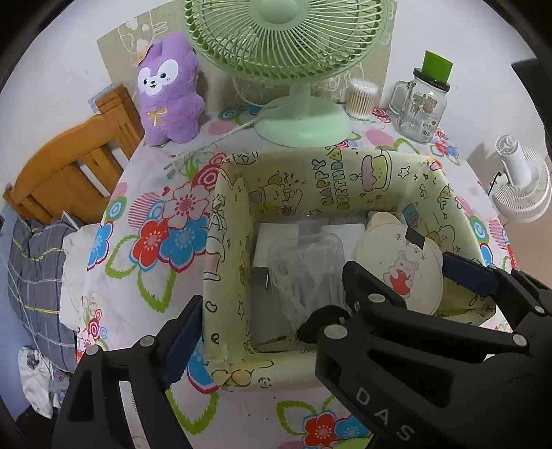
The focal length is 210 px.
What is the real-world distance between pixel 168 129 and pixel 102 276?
26.6 cm

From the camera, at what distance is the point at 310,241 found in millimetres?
171

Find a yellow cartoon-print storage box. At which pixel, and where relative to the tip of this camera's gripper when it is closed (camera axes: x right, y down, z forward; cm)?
[224, 276], offset (-3.2, -1.4, -0.8)

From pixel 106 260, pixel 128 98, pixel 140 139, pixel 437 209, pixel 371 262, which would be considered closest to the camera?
pixel 371 262

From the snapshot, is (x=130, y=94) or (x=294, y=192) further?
(x=130, y=94)

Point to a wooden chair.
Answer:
(69, 166)

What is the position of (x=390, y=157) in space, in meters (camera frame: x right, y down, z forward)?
(0.097, -0.073, 0.156)

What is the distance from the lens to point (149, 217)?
10.11 inches

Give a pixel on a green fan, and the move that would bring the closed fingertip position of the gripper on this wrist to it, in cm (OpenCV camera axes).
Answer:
(304,117), offset (4.3, -23.9, 17.7)

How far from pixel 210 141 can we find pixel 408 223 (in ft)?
1.079

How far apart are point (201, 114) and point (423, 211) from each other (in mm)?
447

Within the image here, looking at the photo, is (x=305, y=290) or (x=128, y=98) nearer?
(x=305, y=290)

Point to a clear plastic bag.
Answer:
(304, 273)

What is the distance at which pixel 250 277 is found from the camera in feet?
0.594

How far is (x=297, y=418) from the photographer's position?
14.3cm

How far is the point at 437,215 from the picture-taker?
0.500 feet

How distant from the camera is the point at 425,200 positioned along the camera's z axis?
0.552 feet

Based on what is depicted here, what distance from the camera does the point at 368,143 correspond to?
30.6 cm

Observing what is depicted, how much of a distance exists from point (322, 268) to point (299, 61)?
20.6cm

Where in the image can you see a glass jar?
(421,111)

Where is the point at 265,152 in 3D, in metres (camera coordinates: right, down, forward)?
(-0.010, -0.069, 0.154)

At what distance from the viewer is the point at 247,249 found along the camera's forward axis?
18.5cm
